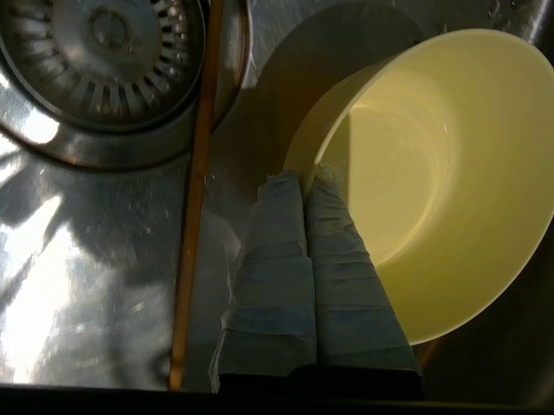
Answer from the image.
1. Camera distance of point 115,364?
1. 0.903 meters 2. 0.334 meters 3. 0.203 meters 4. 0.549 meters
3.
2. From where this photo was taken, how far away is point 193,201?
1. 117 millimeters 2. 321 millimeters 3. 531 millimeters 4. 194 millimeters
4.
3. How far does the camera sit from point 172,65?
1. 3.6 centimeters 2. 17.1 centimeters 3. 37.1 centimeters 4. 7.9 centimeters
2.
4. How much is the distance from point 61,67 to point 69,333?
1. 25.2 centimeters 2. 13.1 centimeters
2.
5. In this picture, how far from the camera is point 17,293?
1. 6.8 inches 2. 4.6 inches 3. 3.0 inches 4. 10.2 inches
1.
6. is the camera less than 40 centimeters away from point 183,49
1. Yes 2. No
1.
